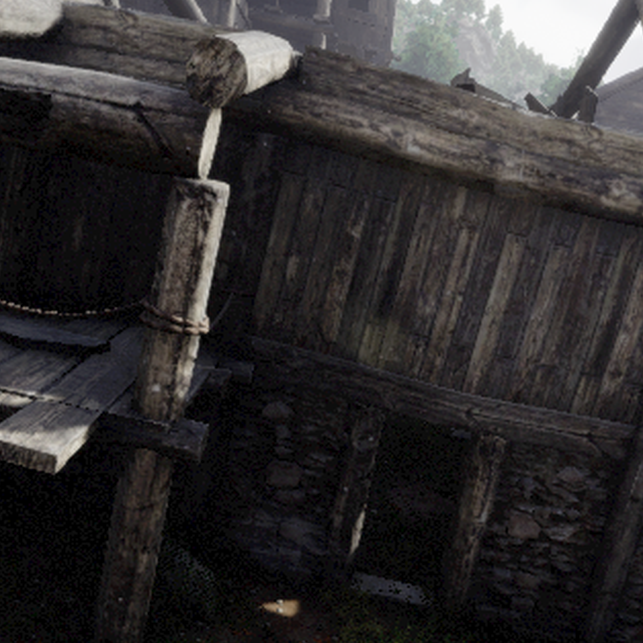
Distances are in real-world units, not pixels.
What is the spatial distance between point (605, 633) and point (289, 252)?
5.76 m

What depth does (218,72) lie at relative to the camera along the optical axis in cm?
467

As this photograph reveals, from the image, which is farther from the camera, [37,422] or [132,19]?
[132,19]

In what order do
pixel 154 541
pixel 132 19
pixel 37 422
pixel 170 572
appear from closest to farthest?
1. pixel 37 422
2. pixel 154 541
3. pixel 170 572
4. pixel 132 19

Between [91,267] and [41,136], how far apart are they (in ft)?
8.33

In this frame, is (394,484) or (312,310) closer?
(312,310)

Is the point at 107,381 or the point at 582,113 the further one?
the point at 582,113

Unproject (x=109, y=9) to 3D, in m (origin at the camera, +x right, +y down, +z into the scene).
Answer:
(-2.04, -2.93, 6.98)

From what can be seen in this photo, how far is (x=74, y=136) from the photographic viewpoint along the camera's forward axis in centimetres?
479

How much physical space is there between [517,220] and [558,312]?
1060mm

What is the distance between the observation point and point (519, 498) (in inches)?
284

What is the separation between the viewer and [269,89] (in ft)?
22.3

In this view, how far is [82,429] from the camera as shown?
15.3 feet

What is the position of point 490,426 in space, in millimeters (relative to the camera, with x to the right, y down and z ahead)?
(1878, 1198, 7120)

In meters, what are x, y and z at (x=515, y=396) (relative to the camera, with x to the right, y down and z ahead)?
(2.14, 0.86, 7.13)

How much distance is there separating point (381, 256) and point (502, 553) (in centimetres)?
369

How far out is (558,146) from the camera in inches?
269

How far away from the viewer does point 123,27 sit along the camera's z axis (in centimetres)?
697

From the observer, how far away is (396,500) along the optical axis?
33.5 feet

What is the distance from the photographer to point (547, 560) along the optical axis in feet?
23.9

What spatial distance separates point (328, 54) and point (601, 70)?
766 cm

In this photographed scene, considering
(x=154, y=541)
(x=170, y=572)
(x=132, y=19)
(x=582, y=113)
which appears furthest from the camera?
(x=582, y=113)

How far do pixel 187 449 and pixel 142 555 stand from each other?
105 cm
